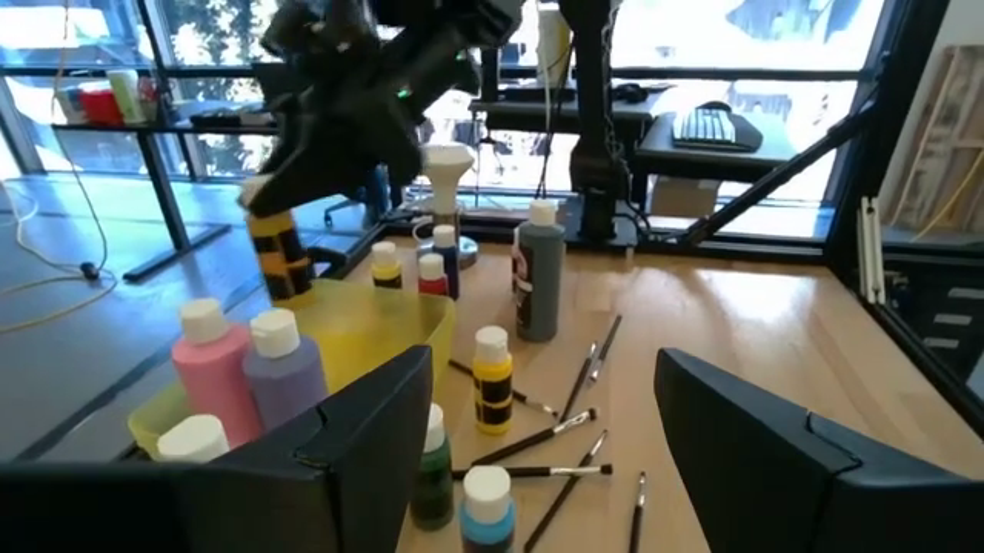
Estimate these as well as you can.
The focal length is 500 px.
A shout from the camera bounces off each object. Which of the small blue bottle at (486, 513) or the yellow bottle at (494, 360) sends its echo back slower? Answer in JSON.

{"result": "the yellow bottle"}

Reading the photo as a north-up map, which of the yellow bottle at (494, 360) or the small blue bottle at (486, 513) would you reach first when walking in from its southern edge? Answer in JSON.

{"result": "the small blue bottle"}

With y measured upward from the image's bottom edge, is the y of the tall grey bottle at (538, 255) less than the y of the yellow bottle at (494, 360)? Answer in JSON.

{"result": "no"}

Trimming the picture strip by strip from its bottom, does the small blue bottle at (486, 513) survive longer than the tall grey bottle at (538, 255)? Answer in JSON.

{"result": "no"}

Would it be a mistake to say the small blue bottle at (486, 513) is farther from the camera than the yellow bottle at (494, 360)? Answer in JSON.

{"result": "yes"}

